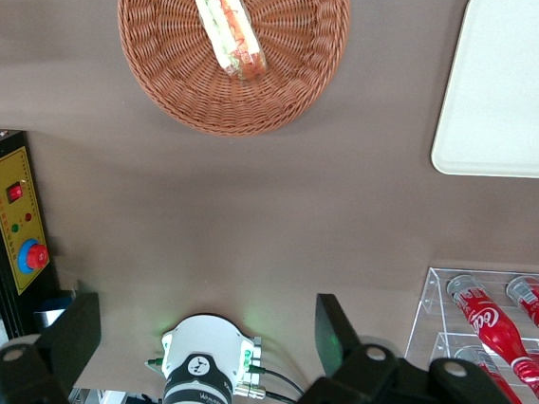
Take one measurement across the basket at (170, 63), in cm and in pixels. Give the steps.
Physical size: about 29.1 cm
Opposite edges: (120, 42), (346, 42)
Size in the image = 346 - 120 = 226 px
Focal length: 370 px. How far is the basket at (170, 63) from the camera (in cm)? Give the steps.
Depth = focal length * physical size / size in the image = 370 * 29.1 / 226 = 47.6 cm
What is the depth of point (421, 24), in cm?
49.1
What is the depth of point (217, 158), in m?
0.596
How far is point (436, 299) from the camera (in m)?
0.668
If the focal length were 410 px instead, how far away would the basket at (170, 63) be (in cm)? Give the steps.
Depth = focal length * physical size / size in the image = 410 * 29.1 / 226 = 52.8 cm
